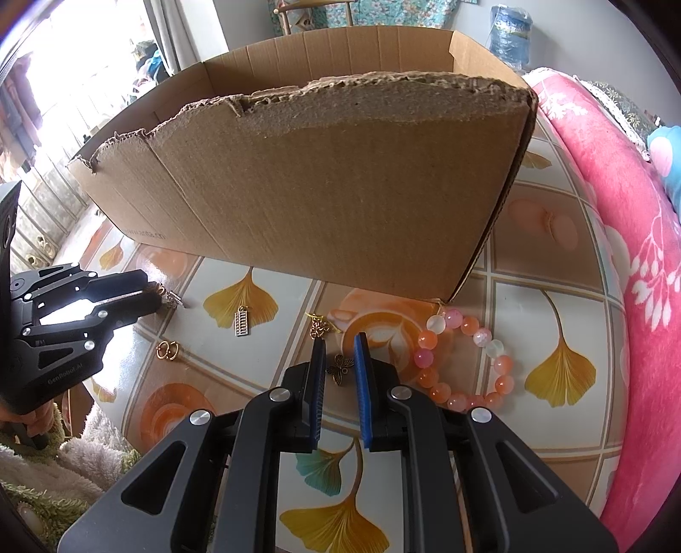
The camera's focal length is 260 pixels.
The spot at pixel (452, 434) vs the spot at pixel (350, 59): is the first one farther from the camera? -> No
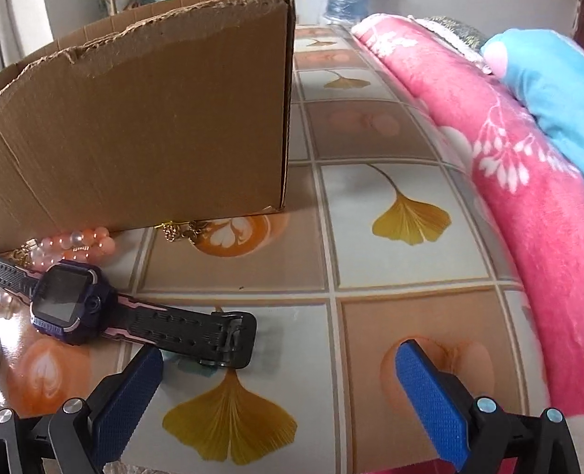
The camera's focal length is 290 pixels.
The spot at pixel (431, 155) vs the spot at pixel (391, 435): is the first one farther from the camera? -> Yes
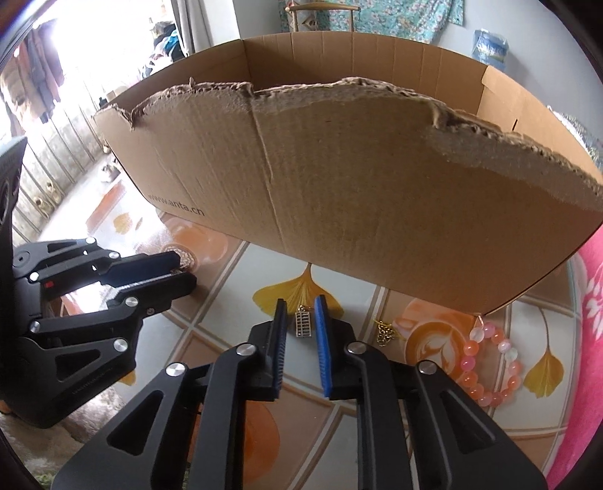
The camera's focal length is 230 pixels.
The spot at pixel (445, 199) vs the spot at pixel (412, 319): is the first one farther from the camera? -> No
